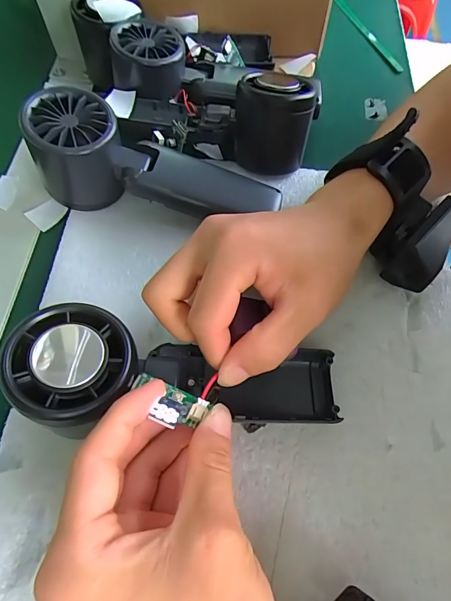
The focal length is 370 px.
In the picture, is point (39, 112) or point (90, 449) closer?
point (90, 449)

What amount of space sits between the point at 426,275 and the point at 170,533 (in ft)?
0.640

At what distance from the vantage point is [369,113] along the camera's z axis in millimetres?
339

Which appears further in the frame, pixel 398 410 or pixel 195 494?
pixel 398 410

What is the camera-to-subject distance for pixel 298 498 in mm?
187

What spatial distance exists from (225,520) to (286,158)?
0.264 meters

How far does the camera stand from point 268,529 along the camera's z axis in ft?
0.591

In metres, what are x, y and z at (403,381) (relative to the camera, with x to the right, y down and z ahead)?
(0.109, 0.050, 0.215)

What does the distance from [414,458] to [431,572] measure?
0.177ft

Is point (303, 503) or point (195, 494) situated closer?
point (195, 494)

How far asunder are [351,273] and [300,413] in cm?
8.1

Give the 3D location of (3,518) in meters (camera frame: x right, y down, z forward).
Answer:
(-0.109, 0.109, 0.181)

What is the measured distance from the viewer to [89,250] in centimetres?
25.7

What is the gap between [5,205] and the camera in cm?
28.3

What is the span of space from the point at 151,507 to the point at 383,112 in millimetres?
366

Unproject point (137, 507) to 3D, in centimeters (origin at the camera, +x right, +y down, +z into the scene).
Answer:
(-3.8, 9.1, 15.8)

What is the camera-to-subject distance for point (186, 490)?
0.445 ft

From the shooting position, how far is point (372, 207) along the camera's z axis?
0.673ft

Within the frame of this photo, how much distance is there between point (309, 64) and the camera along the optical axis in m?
0.361

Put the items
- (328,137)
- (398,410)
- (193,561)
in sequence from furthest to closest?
(328,137)
(398,410)
(193,561)

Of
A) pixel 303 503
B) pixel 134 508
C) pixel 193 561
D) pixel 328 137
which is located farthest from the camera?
pixel 328 137

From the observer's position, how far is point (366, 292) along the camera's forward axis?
24.4 cm

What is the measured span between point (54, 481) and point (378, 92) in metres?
0.408
